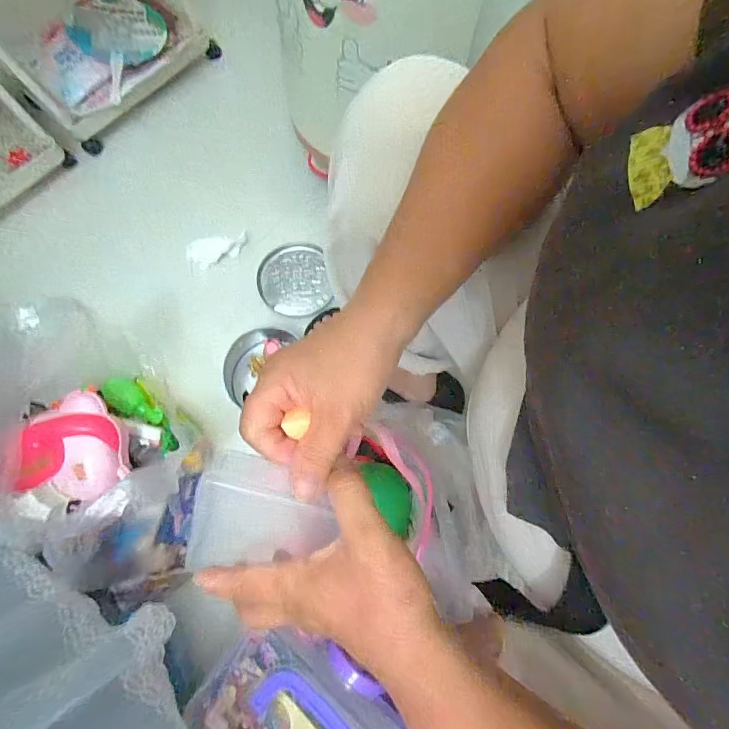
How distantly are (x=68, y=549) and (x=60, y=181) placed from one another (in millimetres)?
664

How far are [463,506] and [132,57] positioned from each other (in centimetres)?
99.9

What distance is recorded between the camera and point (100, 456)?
0.551m

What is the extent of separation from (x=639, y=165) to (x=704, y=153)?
0.90 inches

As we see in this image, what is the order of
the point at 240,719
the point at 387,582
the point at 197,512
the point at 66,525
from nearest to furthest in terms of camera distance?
the point at 387,582
the point at 240,719
the point at 66,525
the point at 197,512

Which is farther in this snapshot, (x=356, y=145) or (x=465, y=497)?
(x=465, y=497)

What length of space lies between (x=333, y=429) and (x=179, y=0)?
0.959 meters

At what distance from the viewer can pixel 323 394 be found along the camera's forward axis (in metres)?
0.236

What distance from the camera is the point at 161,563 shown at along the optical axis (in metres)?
0.569

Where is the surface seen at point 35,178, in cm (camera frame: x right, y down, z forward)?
(-58.9, -33.3, 76.5)

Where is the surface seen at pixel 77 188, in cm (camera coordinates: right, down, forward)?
(-54.7, -33.5, 81.6)

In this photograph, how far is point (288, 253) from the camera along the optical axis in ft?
2.459

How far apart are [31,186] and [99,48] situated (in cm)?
29.4

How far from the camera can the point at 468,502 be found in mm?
497

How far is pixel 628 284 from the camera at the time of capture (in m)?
0.226

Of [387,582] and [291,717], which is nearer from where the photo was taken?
[387,582]

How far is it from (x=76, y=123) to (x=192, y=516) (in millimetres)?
709

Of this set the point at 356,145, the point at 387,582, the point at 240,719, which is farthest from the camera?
the point at 240,719

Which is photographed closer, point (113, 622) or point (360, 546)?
point (360, 546)

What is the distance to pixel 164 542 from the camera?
569 mm

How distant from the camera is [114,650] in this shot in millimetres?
460

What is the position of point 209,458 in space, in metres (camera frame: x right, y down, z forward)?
(-0.227, 0.138, 0.627)

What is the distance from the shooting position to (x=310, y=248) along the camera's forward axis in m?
0.757
